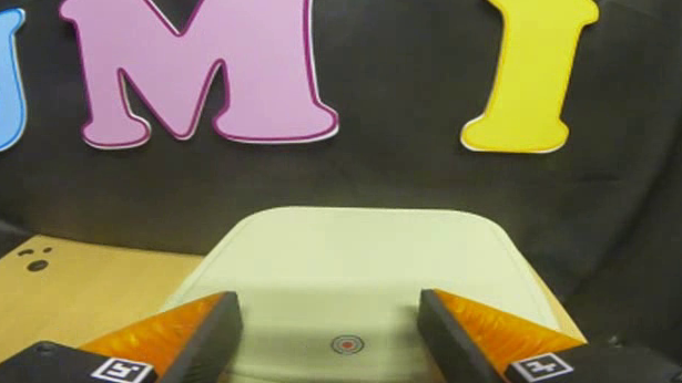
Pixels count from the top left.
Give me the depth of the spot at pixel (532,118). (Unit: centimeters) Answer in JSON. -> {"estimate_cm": 40.5}
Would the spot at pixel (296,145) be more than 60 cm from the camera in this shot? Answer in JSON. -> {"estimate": false}
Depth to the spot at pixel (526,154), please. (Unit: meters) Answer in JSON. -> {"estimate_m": 0.442}
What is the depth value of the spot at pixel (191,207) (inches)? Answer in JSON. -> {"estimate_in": 19.9}
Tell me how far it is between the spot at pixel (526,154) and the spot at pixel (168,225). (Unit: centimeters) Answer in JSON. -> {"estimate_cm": 60.3}
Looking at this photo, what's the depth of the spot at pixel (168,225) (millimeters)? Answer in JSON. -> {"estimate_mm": 533}
